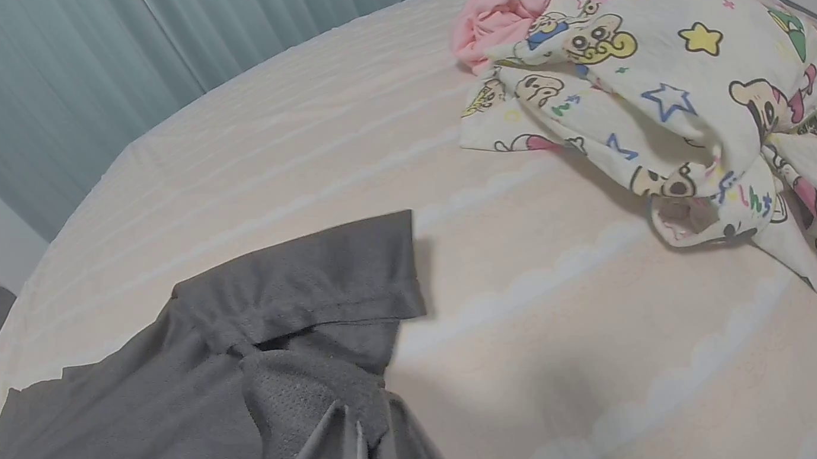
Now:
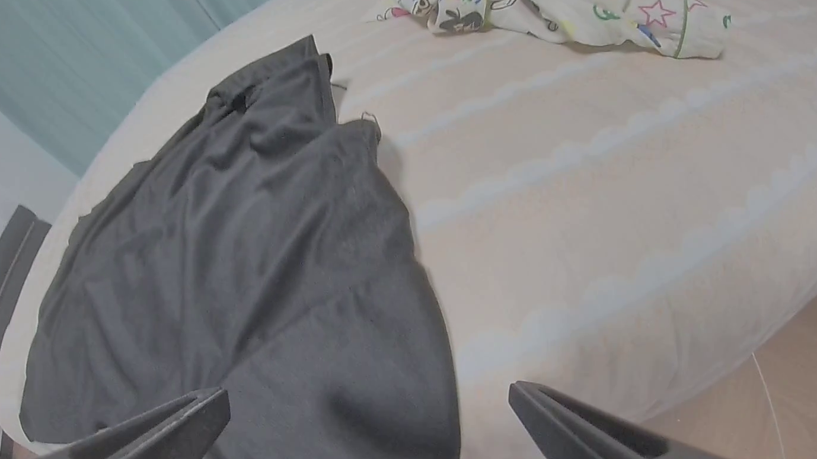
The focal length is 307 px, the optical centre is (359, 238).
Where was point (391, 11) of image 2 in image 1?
[526, 140]
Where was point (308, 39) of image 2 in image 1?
[403, 222]
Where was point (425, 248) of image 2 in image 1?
out of view
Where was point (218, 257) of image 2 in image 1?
out of view
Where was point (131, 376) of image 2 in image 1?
out of view
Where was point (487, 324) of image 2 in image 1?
out of view
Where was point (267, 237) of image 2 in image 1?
out of view
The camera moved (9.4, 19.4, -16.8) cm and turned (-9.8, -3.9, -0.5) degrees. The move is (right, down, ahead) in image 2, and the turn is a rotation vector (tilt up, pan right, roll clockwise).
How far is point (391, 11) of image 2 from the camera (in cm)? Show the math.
Same point in image 1: (526, 140)
Lens distortion: too large to triangulate
Depth by eye ≈ 34.5 cm
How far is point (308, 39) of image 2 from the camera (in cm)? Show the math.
Same point in image 1: (403, 222)
Lens distortion: too large to triangulate
Depth by eye ≈ 31.6 cm
